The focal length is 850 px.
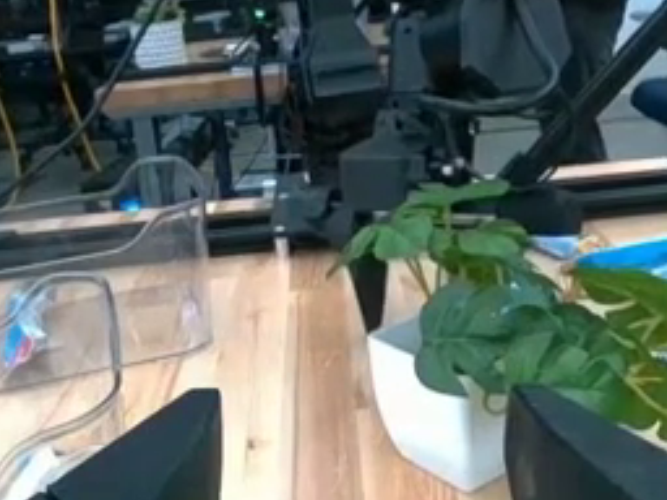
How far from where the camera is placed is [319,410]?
19.39 inches

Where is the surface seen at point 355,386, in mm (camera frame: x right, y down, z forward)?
(13, 84, 513)

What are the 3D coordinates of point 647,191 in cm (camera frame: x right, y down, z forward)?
(29.1, -5.4, 80.0)

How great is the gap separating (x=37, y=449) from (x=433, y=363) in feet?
0.81

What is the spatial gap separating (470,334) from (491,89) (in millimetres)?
184

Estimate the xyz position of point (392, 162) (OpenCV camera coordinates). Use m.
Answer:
(0.033, -0.049, 0.484)

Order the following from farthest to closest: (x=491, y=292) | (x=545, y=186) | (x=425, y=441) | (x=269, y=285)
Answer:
(x=269, y=285) > (x=545, y=186) > (x=425, y=441) > (x=491, y=292)

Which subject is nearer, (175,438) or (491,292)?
(175,438)

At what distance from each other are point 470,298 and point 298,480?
0.14 metres

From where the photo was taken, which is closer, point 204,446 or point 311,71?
point 204,446

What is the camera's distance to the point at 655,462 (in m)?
0.08

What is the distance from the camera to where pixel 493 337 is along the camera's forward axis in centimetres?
34.5

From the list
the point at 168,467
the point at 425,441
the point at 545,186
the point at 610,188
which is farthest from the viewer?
the point at 610,188

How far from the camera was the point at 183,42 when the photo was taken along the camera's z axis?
85.30 inches

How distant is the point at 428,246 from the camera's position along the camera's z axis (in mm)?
373

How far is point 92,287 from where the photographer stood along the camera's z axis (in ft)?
1.79

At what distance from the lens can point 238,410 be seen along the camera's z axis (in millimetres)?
500

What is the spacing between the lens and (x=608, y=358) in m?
0.34

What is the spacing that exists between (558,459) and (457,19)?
0.41 meters

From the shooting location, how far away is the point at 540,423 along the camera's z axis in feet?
0.31

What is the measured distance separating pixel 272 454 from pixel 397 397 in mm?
80

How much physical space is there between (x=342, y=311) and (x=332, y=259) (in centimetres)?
11.4

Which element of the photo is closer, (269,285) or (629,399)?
(629,399)
